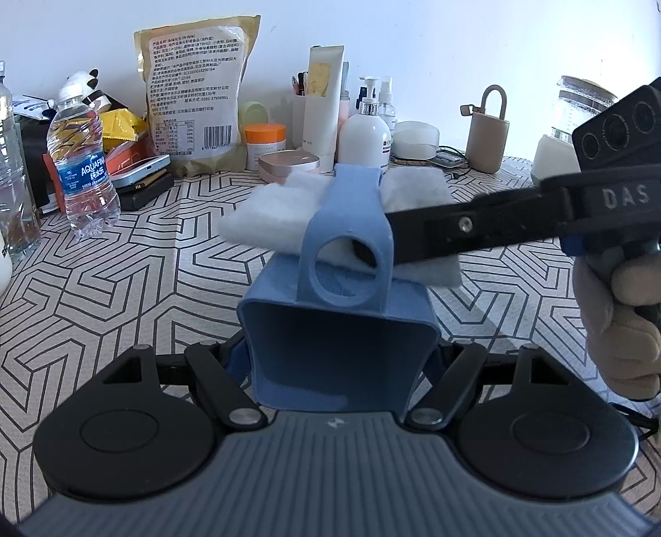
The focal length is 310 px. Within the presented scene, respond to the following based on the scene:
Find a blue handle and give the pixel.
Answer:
(349, 244)

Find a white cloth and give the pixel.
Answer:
(273, 215)

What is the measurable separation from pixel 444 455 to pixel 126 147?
0.43 metres

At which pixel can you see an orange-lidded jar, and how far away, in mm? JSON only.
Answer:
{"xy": [265, 145], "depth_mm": 401}

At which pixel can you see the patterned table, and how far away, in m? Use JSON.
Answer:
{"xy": [136, 289], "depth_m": 0.197}

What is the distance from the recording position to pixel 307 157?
38.8 centimetres

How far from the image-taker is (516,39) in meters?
0.51

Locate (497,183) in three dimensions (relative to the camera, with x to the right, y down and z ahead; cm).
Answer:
(27.8, -12.8, 46.3)

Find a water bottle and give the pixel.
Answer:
(81, 165)

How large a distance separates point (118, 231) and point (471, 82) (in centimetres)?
70.6

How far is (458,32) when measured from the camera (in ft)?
1.60

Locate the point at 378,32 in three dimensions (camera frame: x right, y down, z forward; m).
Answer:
(0.084, -0.426, 0.464)

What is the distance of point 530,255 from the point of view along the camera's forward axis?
0.28 meters

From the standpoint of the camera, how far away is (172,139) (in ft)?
1.16

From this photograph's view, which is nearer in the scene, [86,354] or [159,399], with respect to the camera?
[159,399]

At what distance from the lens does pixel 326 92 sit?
1.183 feet

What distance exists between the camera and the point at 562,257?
27.6 cm

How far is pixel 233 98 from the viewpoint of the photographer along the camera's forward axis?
0.35 metres

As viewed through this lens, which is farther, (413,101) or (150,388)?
(413,101)

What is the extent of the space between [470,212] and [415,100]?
569 mm

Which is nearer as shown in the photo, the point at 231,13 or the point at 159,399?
the point at 159,399

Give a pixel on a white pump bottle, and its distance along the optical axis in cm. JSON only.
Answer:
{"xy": [366, 136], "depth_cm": 40.0}

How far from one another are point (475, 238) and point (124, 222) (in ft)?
1.08
